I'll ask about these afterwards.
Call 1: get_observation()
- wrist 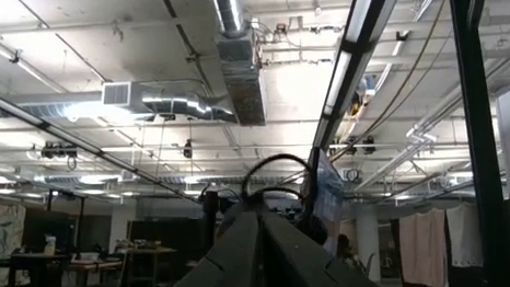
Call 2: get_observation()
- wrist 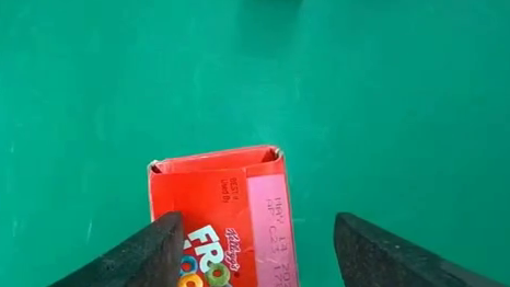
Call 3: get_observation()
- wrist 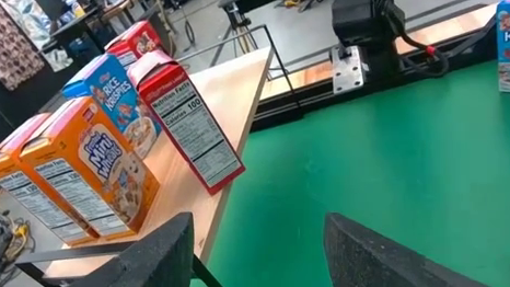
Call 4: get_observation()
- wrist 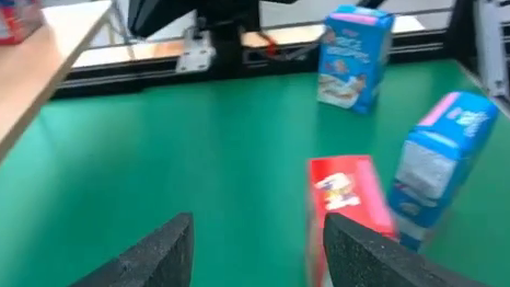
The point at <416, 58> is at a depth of 0.6 m.
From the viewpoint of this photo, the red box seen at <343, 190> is 0.2 m away.
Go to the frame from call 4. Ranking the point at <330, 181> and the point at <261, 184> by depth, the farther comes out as the point at <261, 184>.
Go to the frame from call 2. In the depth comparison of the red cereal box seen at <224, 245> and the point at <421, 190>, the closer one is the red cereal box seen at <224, 245>.
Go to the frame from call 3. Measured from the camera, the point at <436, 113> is 0.5 m away.
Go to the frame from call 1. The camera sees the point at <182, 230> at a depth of 4.7 m.
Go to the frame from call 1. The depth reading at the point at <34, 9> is 2.7 m.
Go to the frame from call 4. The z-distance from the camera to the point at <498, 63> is 0.5 m.
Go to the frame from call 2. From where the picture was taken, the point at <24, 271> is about 0.2 m away.
